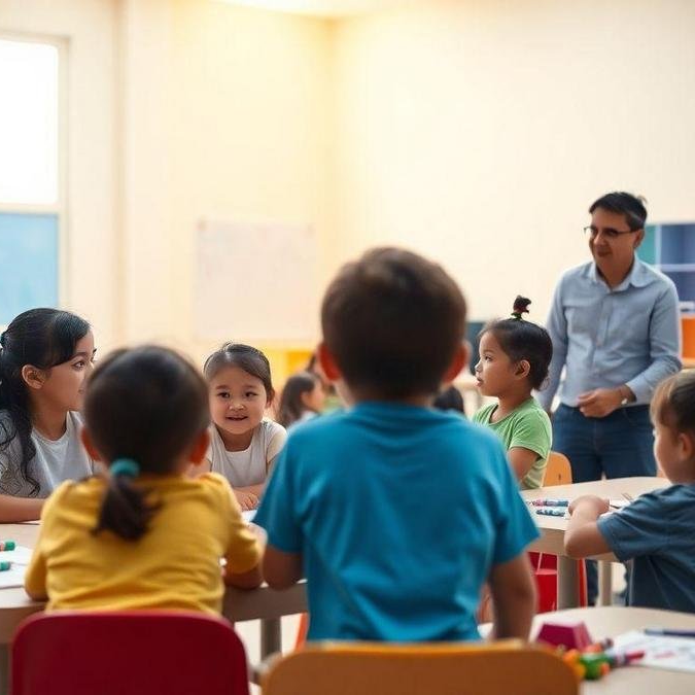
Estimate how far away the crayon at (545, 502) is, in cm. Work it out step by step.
Endpoints: (527, 501), (569, 503)
Physical size ≈ 9.2 cm
Size in pixels = √((569 - 527)² + (503 - 501)²) = 42 px
Focal length ≈ 1280 px
Depth = focal length × physical size / size in pixels = 1280 × 9.2 / 42 = 280.4 cm
